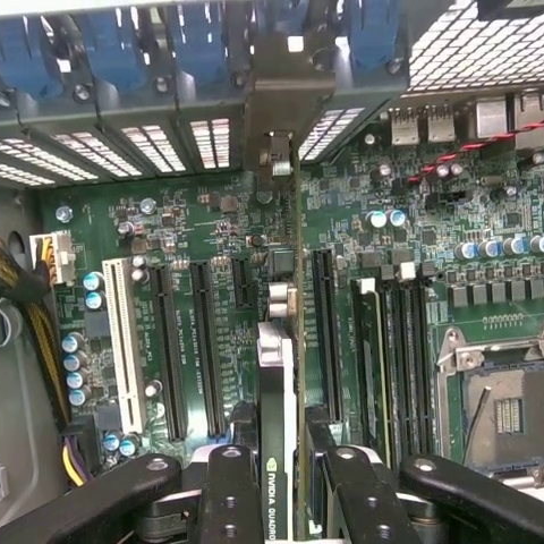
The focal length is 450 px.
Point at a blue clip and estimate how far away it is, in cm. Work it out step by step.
Location: (120, 47)
Edge pixels: (88, 57), (136, 44)
Apparent span = √((136 − 88)² + (57 − 44)²) = 50 px
Actual span ≈ 1.1 cm
Distance from the camera = focal length × actual span / apparent span = 450 × 1.1 / 50 = 9.9 cm
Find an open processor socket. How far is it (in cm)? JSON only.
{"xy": [510, 414], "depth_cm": 24.1}
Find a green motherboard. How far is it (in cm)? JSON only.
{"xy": [425, 227], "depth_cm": 23.2}
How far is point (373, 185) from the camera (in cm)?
22.8
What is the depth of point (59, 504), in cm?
8.5
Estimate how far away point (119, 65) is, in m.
0.103
